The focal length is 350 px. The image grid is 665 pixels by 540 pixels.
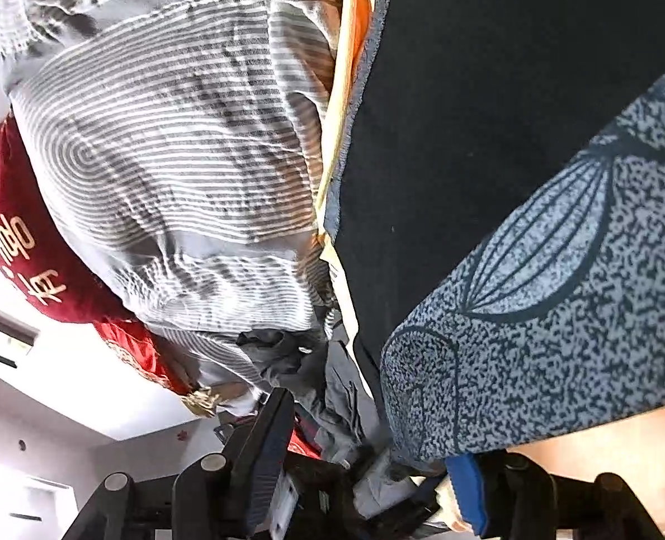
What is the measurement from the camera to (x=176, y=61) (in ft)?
1.09

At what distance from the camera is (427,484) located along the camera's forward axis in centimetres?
24.9

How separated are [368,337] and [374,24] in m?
0.34

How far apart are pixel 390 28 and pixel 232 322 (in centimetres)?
70.1

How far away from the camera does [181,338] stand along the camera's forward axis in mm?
902

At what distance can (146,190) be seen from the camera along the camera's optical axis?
0.51 meters

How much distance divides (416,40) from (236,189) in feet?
1.15

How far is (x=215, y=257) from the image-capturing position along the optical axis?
607 mm

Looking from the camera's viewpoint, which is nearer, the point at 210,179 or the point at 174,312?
the point at 210,179

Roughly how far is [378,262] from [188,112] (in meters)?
0.31

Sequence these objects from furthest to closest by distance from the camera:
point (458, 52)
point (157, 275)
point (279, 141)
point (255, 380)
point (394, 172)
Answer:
point (255, 380) → point (157, 275) → point (279, 141) → point (394, 172) → point (458, 52)

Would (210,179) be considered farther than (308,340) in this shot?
No

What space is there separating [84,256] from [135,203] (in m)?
0.24

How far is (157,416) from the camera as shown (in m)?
1.77

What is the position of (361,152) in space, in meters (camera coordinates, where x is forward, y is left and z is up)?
(0.325, -0.027, 0.116)

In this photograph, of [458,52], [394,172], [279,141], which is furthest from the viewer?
[279,141]

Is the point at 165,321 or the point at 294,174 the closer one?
the point at 294,174

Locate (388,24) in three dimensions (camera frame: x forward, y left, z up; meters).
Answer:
(0.229, -0.040, 0.204)

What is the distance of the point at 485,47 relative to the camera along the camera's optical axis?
0.13 metres

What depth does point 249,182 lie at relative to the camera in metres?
0.47

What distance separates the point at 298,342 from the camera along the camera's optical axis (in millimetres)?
854

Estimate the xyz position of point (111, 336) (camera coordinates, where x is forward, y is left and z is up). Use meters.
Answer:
(0.935, 0.719, -0.189)

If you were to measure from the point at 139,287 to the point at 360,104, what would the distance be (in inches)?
23.85
